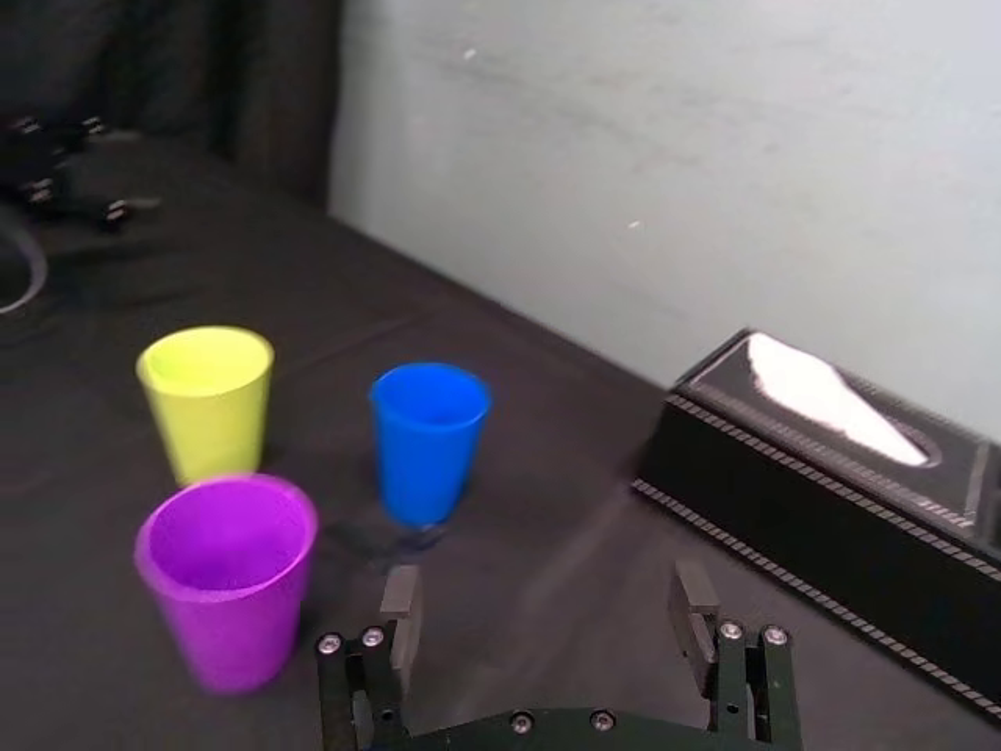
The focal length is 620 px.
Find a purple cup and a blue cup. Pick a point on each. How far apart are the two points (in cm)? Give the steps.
Purple cup: pixel (224, 548), depth ≈ 28.0 cm
Blue cup: pixel (432, 406), depth ≈ 38.3 cm
Offset in the image plane ≈ 10.4 cm
Depth offset = 38.3 − 28.0 = 10.3 cm
Straight-line distance = √(offset in the image plane² + depth offset²) = √(10.4² + 10.3²) = 14.6 cm
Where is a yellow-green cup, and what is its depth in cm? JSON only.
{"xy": [207, 374], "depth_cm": 36.6}
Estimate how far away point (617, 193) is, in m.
0.797
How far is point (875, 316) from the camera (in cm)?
66.1
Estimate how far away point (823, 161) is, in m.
0.639
